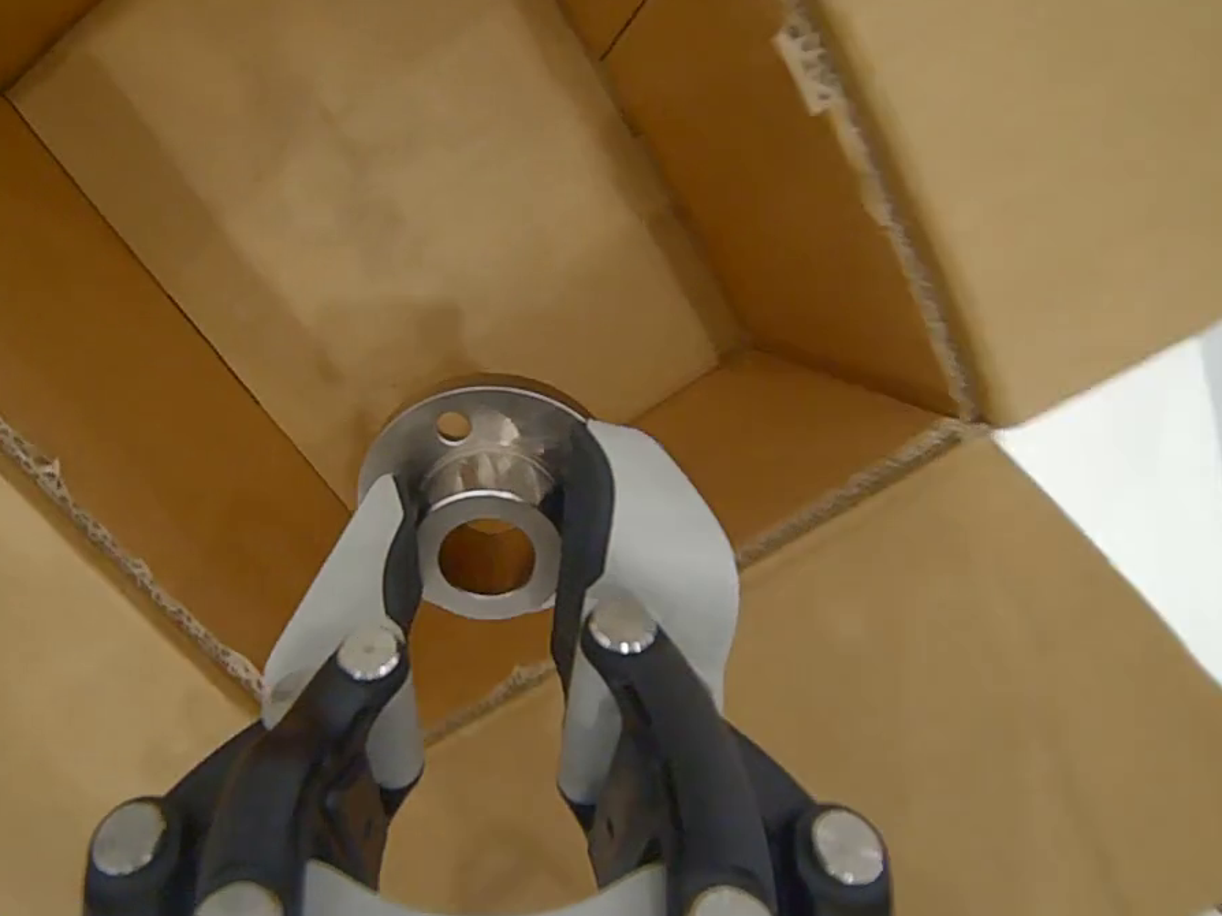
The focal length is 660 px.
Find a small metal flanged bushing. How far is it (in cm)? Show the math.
Location: (481, 457)
Endpoints: (444, 608), (484, 384)
Apparent size = √((484 − 444)² + (608 − 384)²) = 228 px
True size ≈ 4.4 cm
Depth = focal length × true size / apparent size = 660 × 4.4 / 228 = 12.7 cm
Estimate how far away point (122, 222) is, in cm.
29.2
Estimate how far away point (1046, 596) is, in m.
0.161
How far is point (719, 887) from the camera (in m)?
0.060
